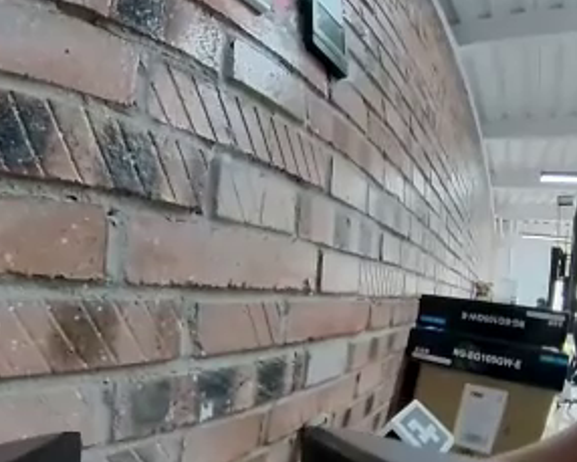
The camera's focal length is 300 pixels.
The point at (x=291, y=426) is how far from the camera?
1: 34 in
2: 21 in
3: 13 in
3
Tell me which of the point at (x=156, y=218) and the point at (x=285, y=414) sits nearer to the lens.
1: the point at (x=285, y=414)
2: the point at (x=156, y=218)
2
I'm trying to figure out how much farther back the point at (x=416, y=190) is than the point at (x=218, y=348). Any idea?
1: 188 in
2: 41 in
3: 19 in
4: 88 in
3
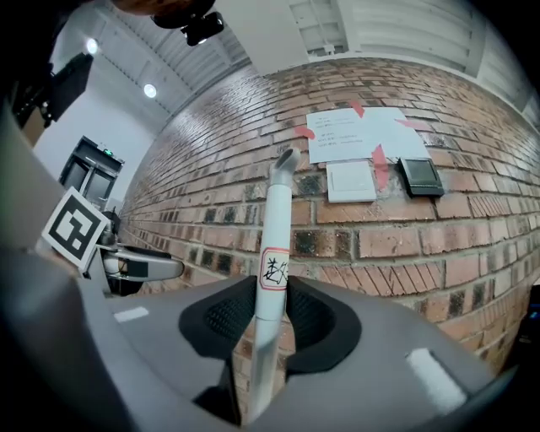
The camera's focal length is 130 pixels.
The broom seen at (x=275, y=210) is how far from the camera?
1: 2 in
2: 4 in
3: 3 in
2
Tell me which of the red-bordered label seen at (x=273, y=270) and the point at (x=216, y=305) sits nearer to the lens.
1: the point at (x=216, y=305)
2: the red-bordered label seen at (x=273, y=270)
1
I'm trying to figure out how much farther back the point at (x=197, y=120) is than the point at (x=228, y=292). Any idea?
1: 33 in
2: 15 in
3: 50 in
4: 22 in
1
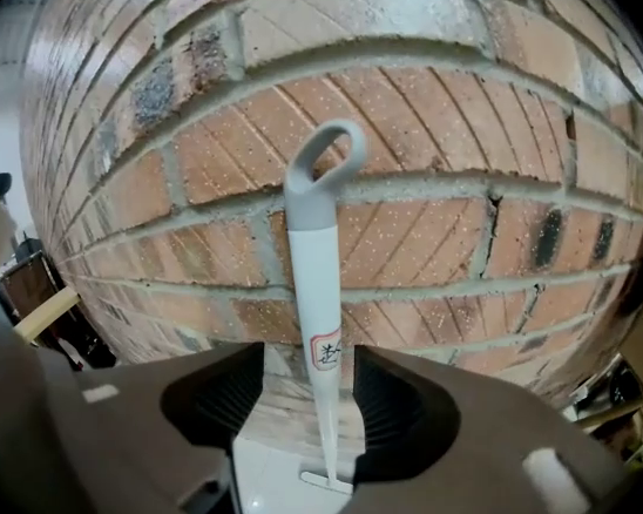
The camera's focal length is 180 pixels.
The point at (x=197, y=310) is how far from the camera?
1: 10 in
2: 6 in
2
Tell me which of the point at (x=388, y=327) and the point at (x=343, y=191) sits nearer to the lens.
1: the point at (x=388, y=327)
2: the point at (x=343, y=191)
2
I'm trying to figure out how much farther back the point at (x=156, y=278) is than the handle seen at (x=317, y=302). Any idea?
2 in
